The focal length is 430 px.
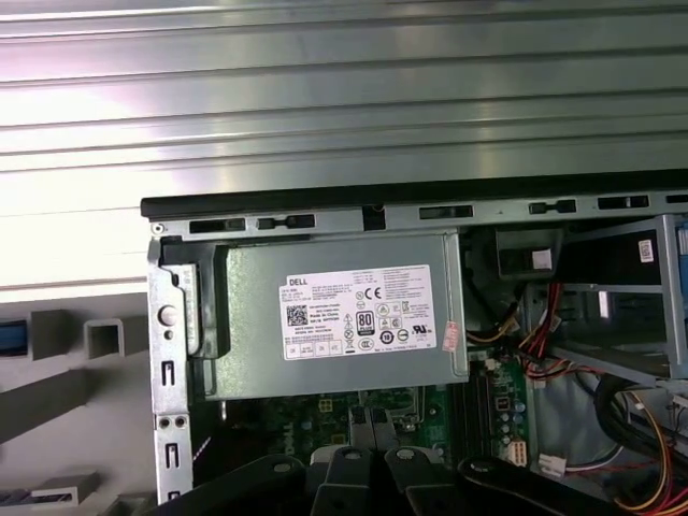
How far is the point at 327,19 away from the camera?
1.265 ft

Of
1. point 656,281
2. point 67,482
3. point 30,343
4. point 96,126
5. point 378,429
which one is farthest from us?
point 96,126

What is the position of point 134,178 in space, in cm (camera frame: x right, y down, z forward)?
(-18.5, -7.5, 37.4)

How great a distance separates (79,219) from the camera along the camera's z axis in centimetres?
37.0

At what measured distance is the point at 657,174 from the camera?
215 mm

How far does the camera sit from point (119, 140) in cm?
37.5

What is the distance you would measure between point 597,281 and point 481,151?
0.528ft

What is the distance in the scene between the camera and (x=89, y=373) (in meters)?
0.359

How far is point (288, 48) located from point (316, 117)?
6.9cm

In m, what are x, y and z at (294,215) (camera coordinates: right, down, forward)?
(-0.024, -0.023, 0.207)

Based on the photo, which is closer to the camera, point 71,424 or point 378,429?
point 378,429

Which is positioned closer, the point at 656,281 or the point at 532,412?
the point at 656,281

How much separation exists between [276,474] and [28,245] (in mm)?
379

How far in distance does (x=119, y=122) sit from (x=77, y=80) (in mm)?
54

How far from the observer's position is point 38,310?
36.3cm

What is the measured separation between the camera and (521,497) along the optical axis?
0.095 meters

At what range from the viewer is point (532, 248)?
22.4 centimetres

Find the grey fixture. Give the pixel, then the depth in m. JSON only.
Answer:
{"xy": [65, 392], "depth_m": 0.331}
